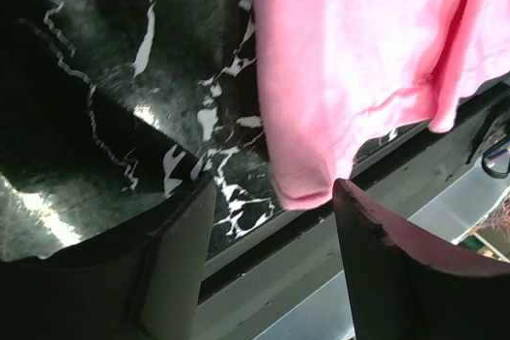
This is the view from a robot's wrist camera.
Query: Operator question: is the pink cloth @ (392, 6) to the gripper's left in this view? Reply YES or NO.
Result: NO
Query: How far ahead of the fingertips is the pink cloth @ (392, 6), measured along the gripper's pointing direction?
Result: 0.051 m
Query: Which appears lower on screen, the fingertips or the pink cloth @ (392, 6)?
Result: the fingertips
